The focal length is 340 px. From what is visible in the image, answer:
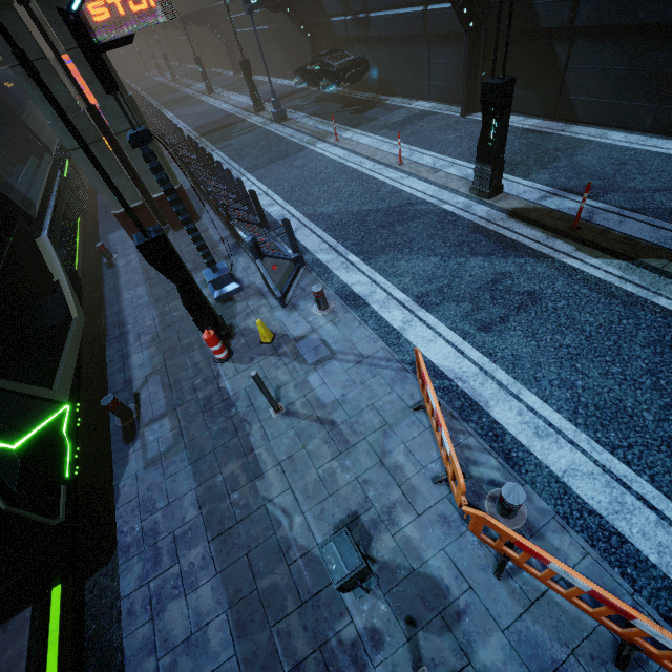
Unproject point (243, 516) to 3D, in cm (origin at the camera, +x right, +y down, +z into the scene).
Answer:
(-127, 247, 461)

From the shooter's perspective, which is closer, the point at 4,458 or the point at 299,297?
the point at 4,458

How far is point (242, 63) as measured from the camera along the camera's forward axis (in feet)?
60.4

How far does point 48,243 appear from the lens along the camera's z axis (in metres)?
8.03

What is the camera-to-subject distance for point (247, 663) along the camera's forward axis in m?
3.58

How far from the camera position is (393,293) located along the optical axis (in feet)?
22.9

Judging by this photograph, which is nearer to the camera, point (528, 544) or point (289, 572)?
point (528, 544)

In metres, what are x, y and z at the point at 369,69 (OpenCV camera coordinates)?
(1.61, -12.96, 16.36)

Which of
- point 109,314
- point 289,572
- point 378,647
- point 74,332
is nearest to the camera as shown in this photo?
point 378,647

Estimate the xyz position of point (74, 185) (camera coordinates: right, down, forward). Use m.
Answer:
(-10.79, -6.20, 13.84)

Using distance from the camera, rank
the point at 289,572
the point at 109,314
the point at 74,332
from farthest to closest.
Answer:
the point at 109,314 → the point at 74,332 → the point at 289,572

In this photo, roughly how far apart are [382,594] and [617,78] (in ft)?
43.6

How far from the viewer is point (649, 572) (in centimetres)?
340

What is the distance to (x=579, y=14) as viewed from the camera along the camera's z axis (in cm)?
896

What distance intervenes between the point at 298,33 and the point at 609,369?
25791 millimetres

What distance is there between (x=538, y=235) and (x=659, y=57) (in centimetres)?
595

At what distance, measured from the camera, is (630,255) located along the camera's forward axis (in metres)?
6.28

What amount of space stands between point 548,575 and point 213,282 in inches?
298

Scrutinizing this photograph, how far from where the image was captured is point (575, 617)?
3.29 meters

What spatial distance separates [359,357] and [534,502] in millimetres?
3235

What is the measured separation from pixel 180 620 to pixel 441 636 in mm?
2972

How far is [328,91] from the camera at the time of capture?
66.0 ft

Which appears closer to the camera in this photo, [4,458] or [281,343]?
[4,458]
